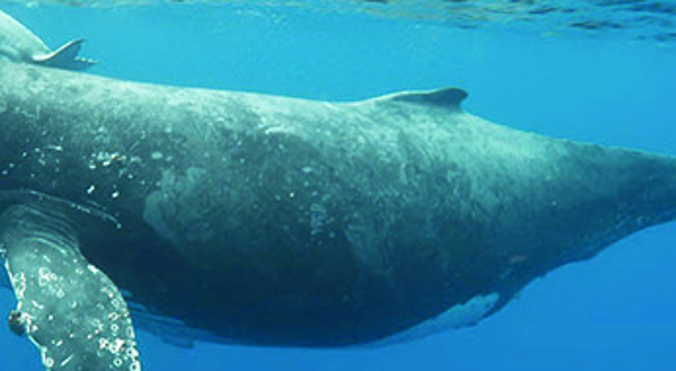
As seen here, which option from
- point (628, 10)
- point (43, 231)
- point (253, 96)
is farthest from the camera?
point (628, 10)

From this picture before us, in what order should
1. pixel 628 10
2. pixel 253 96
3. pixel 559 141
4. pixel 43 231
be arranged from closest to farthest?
pixel 43 231, pixel 253 96, pixel 559 141, pixel 628 10

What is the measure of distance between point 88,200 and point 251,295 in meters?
1.52

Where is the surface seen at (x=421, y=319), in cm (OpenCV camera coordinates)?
(82, 132, 844)

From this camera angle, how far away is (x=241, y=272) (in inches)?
278

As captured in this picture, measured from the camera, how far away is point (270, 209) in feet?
23.1

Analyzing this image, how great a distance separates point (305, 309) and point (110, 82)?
8.36ft

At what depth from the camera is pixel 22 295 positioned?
5768mm

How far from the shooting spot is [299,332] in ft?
25.5

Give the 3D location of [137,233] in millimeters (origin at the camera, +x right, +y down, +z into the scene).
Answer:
(-1573, 381, 6848)

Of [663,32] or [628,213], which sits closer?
[628,213]

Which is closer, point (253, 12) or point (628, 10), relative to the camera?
point (628, 10)

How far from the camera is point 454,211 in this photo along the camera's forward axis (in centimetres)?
816

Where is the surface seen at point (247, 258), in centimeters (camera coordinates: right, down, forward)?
(-74, 60, 703)

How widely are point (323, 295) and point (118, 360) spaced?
226 centimetres

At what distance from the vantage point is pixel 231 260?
7.00 metres

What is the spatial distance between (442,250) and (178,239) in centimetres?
255

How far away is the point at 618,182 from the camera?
9.65m

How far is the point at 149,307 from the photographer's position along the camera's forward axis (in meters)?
7.46

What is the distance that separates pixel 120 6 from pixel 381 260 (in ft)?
84.5

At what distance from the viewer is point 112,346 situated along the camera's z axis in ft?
18.6

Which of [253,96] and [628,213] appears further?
[628,213]

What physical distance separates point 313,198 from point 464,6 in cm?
2007
